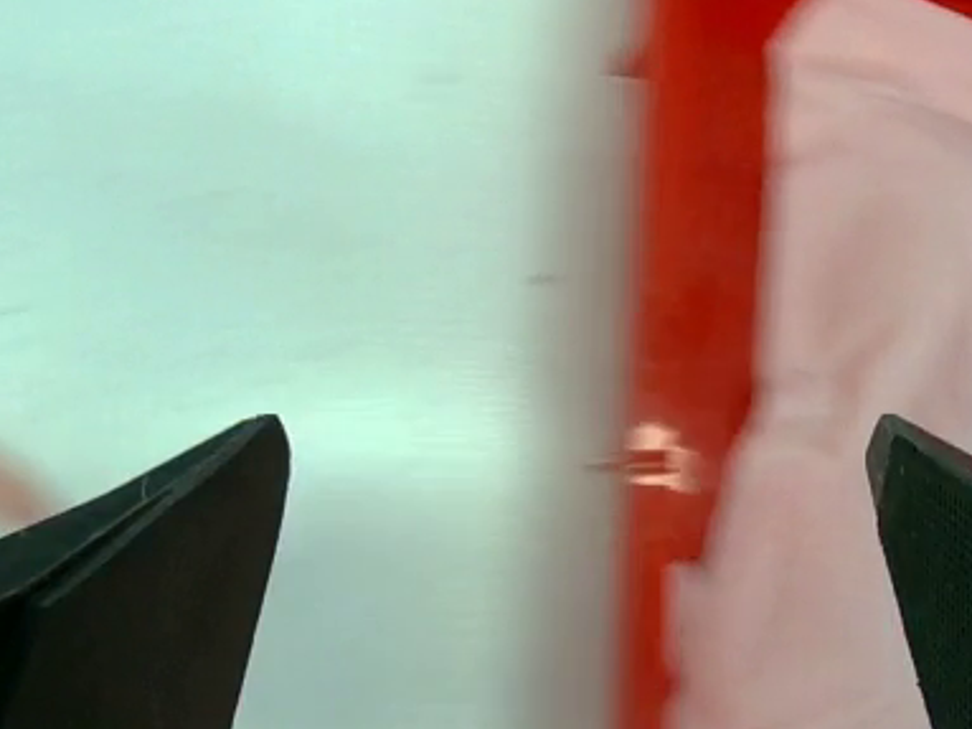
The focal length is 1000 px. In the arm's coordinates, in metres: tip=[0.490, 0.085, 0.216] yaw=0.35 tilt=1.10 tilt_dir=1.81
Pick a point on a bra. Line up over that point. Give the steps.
Bra: at (940, 323)
Going straight down, the gripper lands at: (448, 459)
Gap right in the picture ≈ 0.170 m
Gap up in the picture ≈ 0.048 m
Picture right, in the arm's axes = (cos(yaw), sin(yaw)) = (cos(0.35), sin(0.35)) = (0.939, 0.343)
Picture up, in the arm's axes = (-sin(yaw), cos(yaw)) = (-0.343, 0.939)
Move = gap right × picture right + gap up × picture up = 0.170 × (0.939, 0.343) + 0.048 × (-0.343, 0.939) = (0.143, 0.103) m
New position = tip + move = (0.490, 0.085) + (0.143, 0.103) = (0.633, 0.188) m
Distance to move = √(0.143² + 0.103²) = 0.176 m
Lined up already (within 0.02 m)? 0.176 ≥ 0.02, so no
